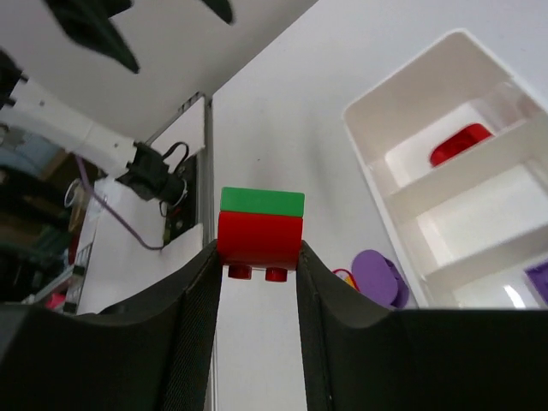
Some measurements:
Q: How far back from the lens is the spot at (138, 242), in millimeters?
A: 791
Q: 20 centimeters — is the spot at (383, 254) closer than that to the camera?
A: No.
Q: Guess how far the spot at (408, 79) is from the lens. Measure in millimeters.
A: 355
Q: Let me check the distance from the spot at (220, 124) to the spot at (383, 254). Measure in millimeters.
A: 513
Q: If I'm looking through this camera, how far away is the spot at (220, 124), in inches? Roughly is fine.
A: 30
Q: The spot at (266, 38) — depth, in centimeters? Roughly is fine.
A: 80
